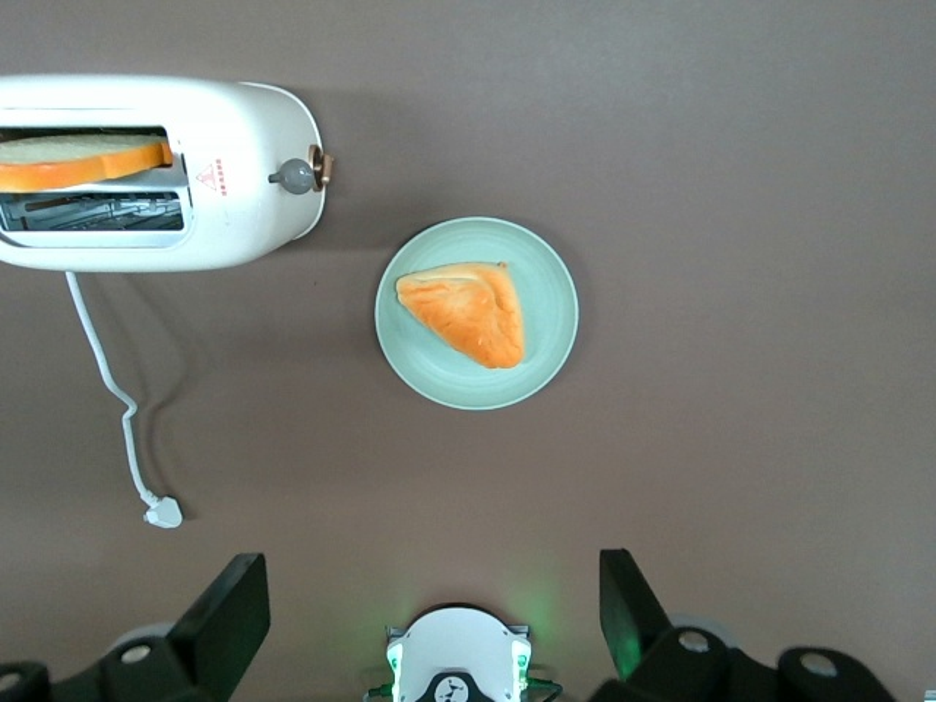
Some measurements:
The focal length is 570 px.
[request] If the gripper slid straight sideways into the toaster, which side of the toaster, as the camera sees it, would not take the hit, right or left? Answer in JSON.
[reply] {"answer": "left"}
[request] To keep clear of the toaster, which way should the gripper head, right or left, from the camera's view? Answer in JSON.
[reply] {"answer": "right"}
